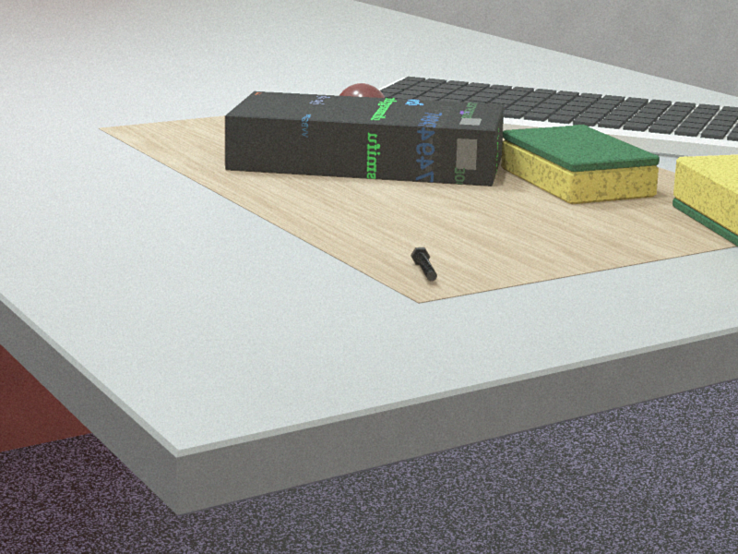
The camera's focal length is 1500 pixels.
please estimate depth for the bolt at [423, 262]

The depth is 816 millimetres.

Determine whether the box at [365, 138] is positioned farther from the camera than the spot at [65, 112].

No

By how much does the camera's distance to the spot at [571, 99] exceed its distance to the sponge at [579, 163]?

It's 253 millimetres deeper.

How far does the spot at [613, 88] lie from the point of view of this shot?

Close to 1343 millimetres.

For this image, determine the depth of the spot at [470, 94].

It's roughly 1210 millimetres from the lens.

